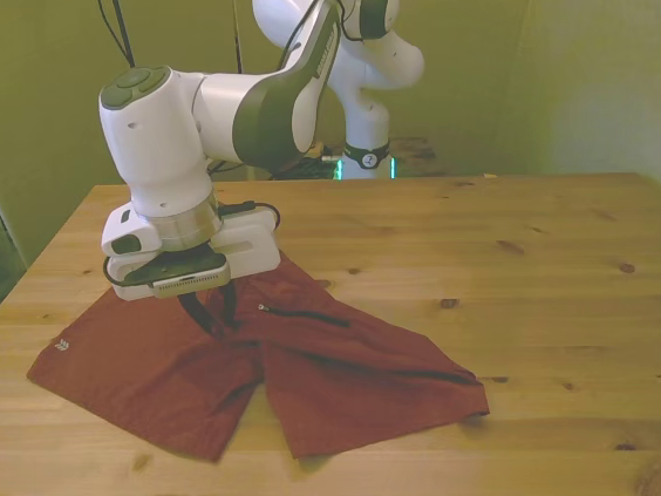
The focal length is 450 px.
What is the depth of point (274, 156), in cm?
45.9
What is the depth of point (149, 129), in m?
0.410
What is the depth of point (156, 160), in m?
0.425
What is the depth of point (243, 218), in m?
0.523
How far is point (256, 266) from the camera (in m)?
0.552
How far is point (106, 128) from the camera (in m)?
0.421
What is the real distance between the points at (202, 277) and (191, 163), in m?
0.160
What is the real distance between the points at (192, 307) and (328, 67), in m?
0.345
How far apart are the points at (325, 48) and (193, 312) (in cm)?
36.5
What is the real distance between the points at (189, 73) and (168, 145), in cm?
9.8
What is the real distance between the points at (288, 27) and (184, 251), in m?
0.308
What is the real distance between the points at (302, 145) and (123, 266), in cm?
24.7
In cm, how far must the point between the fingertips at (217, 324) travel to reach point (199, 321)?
3.1
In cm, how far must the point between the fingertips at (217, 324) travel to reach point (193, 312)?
4.8
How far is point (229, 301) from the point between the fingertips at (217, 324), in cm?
5.5
